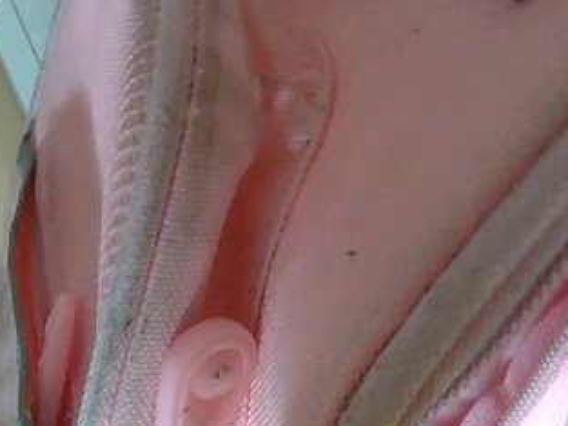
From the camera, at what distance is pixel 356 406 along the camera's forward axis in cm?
7.4

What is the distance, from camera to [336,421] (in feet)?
0.25

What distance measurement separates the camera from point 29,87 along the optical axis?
0.71m

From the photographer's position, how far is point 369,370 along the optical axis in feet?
0.25

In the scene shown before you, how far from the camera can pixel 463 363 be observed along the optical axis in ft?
0.24
